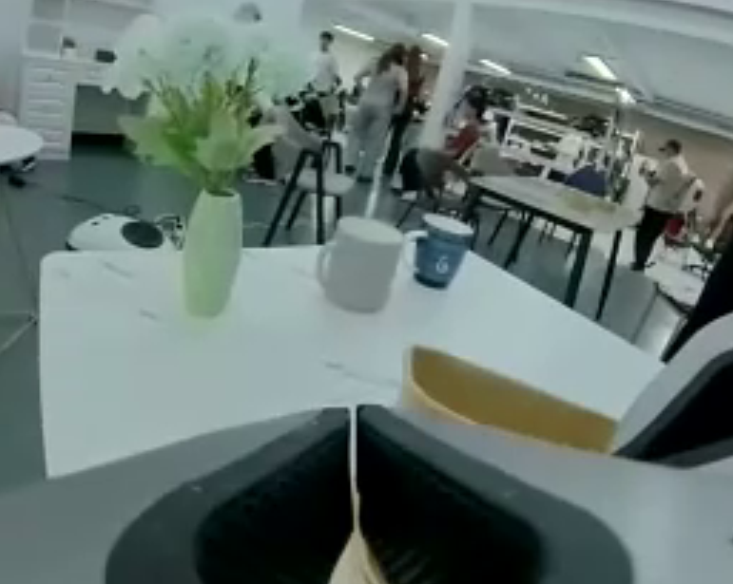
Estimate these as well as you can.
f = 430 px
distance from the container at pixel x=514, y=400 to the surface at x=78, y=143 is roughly 389 centimeters
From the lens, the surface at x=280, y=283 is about 52 centimeters away.
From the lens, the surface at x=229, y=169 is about 36 centimeters away.
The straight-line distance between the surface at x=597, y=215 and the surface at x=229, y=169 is 190 centimeters.
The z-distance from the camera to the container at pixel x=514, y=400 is 28 centimeters.
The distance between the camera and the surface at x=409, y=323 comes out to 52 centimeters.
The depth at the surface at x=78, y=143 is 299 centimeters.
